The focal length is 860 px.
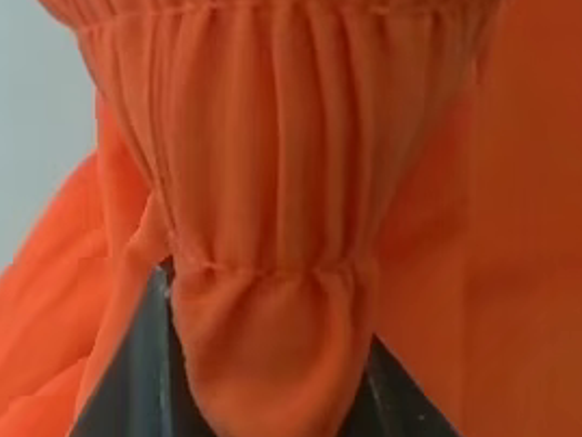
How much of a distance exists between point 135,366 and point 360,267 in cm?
2.0

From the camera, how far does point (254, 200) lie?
0.211ft

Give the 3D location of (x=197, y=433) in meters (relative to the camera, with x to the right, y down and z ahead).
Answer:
(-0.007, 0.016, 0.065)

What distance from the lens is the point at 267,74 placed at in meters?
0.062

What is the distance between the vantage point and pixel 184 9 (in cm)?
6.3

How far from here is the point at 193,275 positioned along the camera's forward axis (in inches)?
2.62

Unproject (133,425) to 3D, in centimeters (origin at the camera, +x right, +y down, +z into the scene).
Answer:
(-1.2, 1.6, 6.5)

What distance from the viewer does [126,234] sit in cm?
10.7

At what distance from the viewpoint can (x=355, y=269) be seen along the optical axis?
0.225 feet

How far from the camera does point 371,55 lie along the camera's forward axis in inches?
2.46

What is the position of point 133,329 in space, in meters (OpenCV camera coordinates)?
(-0.013, 0.009, 0.071)

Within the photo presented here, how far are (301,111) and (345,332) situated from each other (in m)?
0.018

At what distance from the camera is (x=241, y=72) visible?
62 mm

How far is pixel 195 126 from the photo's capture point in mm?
63
